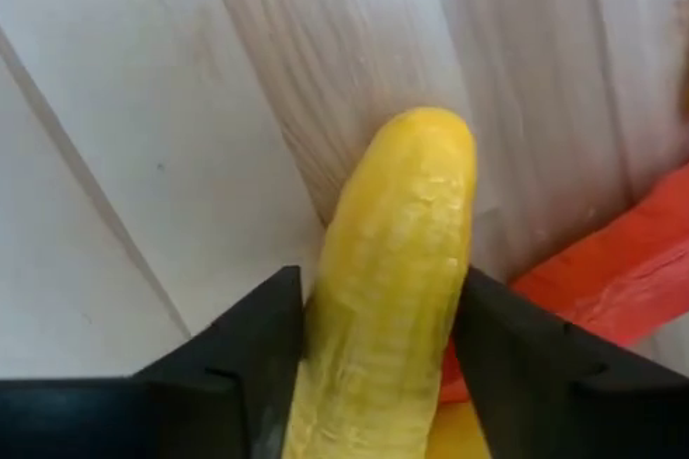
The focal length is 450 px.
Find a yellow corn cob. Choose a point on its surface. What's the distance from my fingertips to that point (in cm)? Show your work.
Where the fingertips would meet: pixel (373, 286), depth ≈ 10.9 cm
Yellow corn cob: pixel (396, 249), depth ≈ 8.8 cm
Forward = object depth − fingertip depth = 8.8 − 10.9 = -2.1 cm
Right of the fingertips ≈ 0.2 cm
Down from the fingertips ≈ -1.1 cm
Total distance = √(forward² + right² + down²) = √((-2.1)² + 0.2² + (-1.1)²) = 2.4 cm
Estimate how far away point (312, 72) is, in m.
0.102
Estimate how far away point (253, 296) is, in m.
0.085
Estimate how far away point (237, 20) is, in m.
0.096
